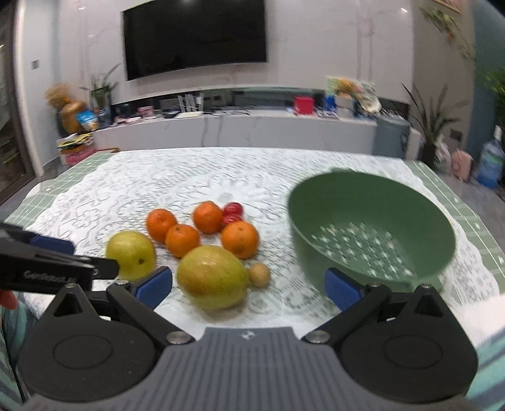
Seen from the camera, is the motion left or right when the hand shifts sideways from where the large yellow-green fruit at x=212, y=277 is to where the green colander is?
right
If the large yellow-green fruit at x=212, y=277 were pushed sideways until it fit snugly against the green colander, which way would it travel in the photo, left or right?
right
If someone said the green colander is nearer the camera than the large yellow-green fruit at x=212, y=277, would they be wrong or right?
wrong
